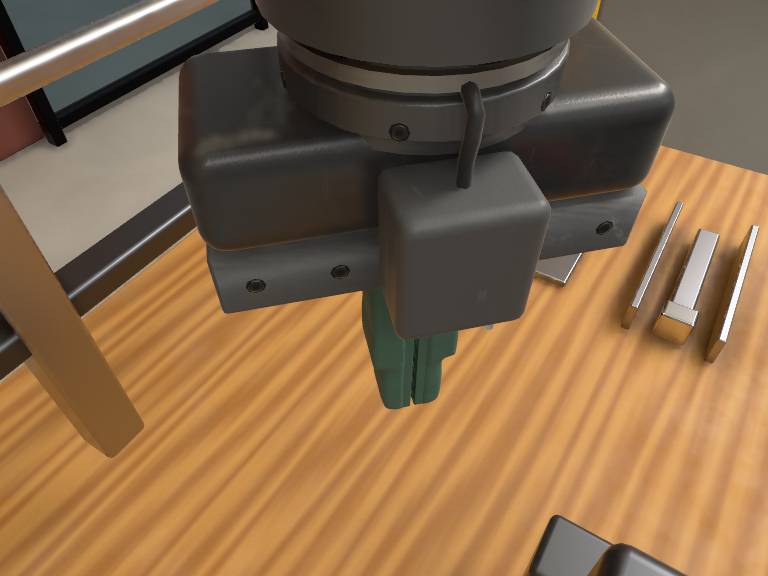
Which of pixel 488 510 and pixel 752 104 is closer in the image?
pixel 488 510

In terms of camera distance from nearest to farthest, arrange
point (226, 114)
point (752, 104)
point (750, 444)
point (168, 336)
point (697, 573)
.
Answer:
point (226, 114) < point (697, 573) < point (750, 444) < point (168, 336) < point (752, 104)

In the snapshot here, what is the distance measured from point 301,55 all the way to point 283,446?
41.1 cm

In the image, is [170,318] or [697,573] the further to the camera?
[170,318]

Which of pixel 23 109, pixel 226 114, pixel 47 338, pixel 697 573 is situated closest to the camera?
pixel 226 114

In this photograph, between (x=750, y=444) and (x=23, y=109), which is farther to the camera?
(x=23, y=109)

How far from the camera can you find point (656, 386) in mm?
514

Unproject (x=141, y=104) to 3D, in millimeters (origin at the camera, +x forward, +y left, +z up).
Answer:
(2339, 968, 733)

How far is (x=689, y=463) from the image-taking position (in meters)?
0.464

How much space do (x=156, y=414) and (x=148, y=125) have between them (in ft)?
6.564

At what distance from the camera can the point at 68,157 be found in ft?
6.855

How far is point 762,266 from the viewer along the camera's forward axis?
614 millimetres

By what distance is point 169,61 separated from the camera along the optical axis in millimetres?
2407

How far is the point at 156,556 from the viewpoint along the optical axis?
1.383 ft

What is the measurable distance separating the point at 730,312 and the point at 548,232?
1.532 ft

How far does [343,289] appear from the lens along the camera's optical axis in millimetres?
150

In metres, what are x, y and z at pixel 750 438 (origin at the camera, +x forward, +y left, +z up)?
(0.479, -0.299, -0.123)

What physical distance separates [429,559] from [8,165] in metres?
2.219

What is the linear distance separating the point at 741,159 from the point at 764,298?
1190mm

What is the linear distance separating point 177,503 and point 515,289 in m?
0.404

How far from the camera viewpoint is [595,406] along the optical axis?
1.645ft

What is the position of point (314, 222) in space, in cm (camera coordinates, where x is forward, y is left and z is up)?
(13.0, 1.5, 1.5)

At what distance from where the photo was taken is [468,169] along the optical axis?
114mm
